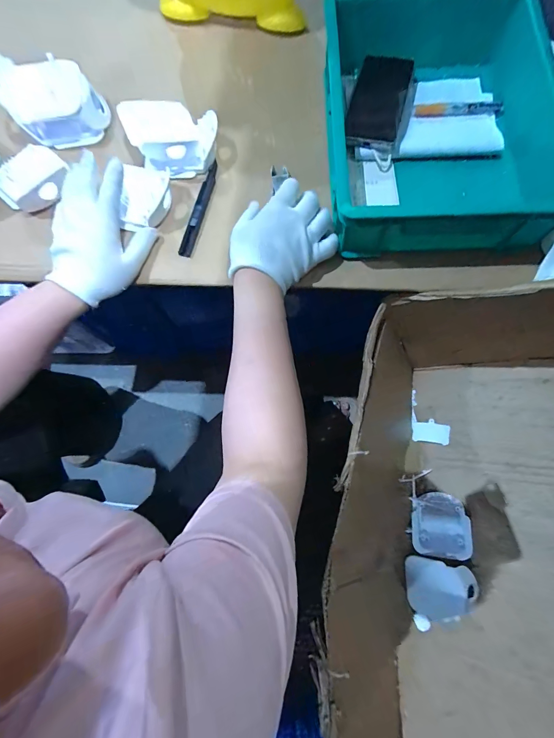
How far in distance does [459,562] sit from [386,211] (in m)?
0.525

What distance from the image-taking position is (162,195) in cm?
42.0

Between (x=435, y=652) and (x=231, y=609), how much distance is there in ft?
1.732

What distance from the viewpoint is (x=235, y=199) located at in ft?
1.469

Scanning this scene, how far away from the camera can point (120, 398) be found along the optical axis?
89.0cm

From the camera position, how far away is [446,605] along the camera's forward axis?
478 millimetres

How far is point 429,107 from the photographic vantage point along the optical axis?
0.451 m

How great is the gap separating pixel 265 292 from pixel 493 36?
1.491ft

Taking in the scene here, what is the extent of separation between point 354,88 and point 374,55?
4.0 cm

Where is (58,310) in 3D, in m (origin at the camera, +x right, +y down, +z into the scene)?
(-0.242, -0.062, 0.383)

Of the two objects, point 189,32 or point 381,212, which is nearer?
point 381,212

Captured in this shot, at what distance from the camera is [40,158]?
47.7cm

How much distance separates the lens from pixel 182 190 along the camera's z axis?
0.462 metres

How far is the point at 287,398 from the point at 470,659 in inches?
20.24

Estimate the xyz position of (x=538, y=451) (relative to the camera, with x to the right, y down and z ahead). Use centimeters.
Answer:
(42.0, 13.5, 48.9)

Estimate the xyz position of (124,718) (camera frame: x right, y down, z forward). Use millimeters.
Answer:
(-55, 127, 115)

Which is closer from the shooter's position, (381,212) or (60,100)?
(381,212)

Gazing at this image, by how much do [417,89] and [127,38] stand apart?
47.3cm

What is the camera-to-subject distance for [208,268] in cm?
42.6

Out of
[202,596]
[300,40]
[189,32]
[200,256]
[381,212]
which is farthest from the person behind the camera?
[189,32]

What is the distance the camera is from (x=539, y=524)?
46.3 cm

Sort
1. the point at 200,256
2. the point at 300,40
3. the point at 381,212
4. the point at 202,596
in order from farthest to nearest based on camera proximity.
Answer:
the point at 300,40 > the point at 200,256 > the point at 381,212 > the point at 202,596
